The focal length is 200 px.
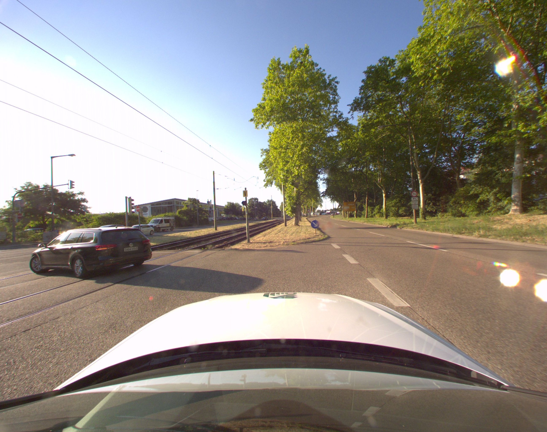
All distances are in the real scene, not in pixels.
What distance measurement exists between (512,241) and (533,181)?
16.6 m

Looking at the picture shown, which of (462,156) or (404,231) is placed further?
(462,156)

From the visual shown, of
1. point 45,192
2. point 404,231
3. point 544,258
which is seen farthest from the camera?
point 45,192

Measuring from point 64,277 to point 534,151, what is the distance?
29959mm

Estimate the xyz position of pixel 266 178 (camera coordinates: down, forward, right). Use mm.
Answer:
(-8232, 46627, -2408)

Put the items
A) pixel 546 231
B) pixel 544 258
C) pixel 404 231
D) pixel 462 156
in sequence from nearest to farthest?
pixel 544 258 < pixel 546 231 < pixel 404 231 < pixel 462 156

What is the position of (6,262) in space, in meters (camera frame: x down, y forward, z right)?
(2.35, 10.18, -13.48)

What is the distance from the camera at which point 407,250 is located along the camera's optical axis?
802 centimetres

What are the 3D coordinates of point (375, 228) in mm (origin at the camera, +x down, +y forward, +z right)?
(1340, 20545, 9846)

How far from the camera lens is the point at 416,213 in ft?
114

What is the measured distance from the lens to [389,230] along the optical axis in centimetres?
1759

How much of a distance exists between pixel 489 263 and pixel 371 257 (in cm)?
301

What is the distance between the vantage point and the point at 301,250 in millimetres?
8946

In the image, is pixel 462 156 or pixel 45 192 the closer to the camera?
pixel 45 192

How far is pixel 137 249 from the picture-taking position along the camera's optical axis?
647 cm

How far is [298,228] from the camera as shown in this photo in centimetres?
2086

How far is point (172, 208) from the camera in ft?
248

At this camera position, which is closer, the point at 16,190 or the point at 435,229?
the point at 435,229

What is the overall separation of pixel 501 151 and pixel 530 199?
9441 millimetres

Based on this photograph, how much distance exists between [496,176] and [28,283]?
29217 millimetres

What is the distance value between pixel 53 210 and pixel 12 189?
5.49 meters

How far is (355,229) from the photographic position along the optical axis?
2058cm

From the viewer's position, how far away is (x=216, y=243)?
46.8 ft
